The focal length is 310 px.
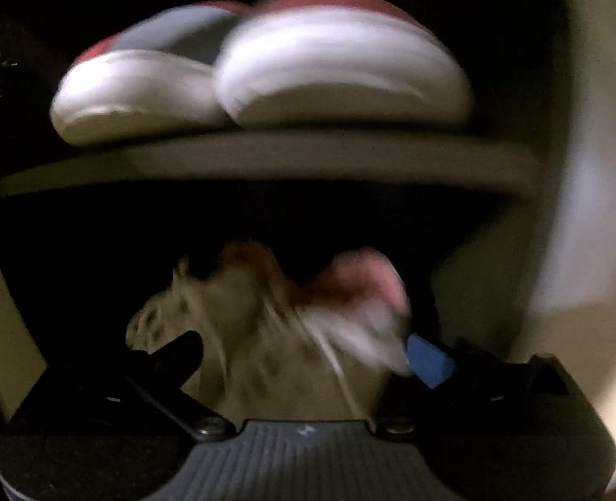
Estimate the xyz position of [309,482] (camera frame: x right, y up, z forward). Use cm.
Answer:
(0.0, -3.8, 4.3)

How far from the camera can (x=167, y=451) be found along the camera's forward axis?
47 mm

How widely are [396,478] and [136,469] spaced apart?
0.045 meters

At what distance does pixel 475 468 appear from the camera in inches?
1.59

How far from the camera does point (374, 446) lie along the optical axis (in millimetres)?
51

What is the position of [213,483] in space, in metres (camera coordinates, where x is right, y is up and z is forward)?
(-0.016, -0.039, 0.041)

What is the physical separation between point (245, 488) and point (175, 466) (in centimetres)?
1.4

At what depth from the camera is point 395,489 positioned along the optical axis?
3.9cm

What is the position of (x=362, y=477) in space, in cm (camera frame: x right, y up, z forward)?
(0.9, -3.8, 4.3)

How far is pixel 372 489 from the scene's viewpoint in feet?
0.132

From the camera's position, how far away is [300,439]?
53mm

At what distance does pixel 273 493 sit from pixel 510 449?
4.4 centimetres

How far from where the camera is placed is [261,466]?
46mm

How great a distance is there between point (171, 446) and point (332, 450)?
3.1 cm

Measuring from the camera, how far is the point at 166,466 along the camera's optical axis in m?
0.043

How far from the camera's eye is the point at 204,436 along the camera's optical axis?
0.053 metres
